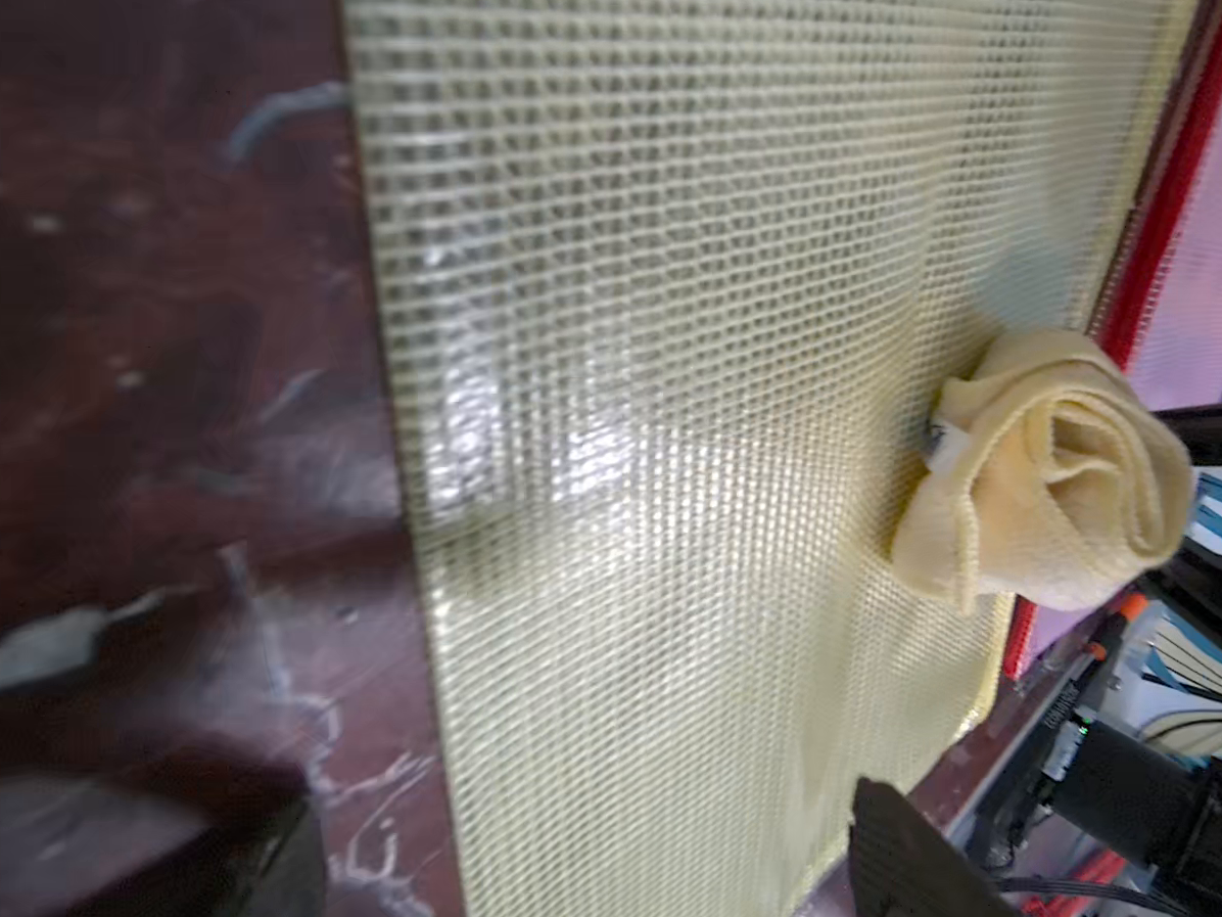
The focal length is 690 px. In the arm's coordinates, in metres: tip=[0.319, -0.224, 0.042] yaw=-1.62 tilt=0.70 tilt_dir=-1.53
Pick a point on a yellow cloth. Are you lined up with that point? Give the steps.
Yellow cloth: pixel (1055, 492)
Going straight down, the gripper lands at: (492, 705)
Error right in the picture ≈ 0.142 m
Error up in the picture ≈ 0.002 m
Picture right, in the arm's axes = (cos(yaw), sin(yaw)) = (cos(-1.62), sin(-1.62)) = (-0.049, -0.999)
Picture up, in the arm's axes = (-sin(yaw), cos(yaw)) = (0.999, -0.049)
Move = error right × picture right + error up × picture up = 0.142 × (-0.049, -0.999) + 0.002 × (0.999, -0.049) = (-0.005, -0.142) m
New position = tip + move = (0.319, -0.224) + (-0.005, -0.142) = (0.314, -0.366) m
Length of the move = √((-0.005)² + (-0.142)²) = 0.142 m
Lined up (within 0.02 m)? 0.142 ≥ 0.02, so no
